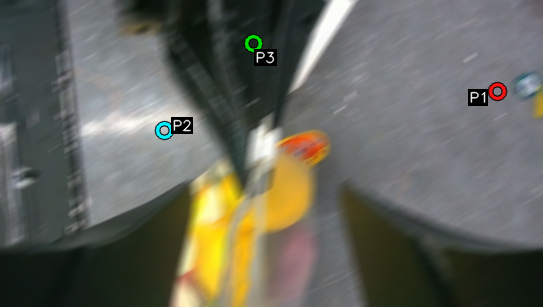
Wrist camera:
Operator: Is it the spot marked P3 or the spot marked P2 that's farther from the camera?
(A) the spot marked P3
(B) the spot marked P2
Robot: B
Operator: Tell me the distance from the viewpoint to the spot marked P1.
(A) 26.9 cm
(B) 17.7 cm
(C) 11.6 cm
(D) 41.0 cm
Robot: D
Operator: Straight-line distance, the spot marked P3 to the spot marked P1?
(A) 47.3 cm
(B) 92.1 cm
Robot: A
